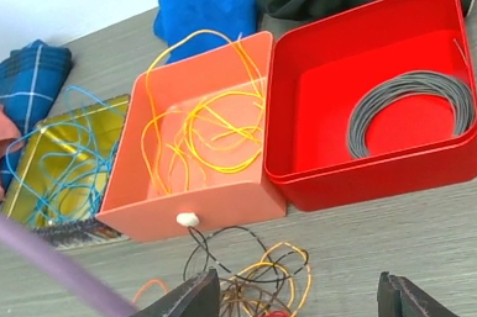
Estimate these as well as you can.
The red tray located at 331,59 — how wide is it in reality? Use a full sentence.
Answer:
The breadth of the red tray located at 331,59 is about 0.196m.
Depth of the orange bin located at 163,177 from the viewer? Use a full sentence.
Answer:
The camera is separated from the orange bin located at 163,177 by 0.563m.
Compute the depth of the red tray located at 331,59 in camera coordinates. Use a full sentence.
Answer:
The estimated depth of the red tray located at 331,59 from the camera is 0.526m.
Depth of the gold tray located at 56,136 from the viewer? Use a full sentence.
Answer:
The estimated depth of the gold tray located at 56,136 from the camera is 0.645m.
